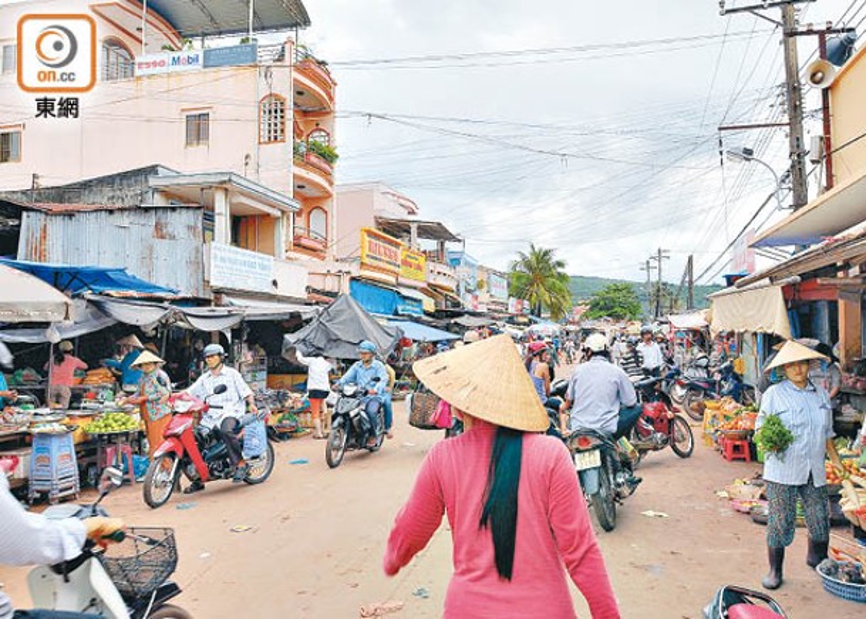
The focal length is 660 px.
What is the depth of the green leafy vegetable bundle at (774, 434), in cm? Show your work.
Edge pixels: (775, 414), (775, 453)
Physical size: about 26.1 cm
Size in the image = 453 - 414 = 39 px
Depth = focal length * physical size / size in the image = 660 * 26.1 / 39 = 441.7 cm
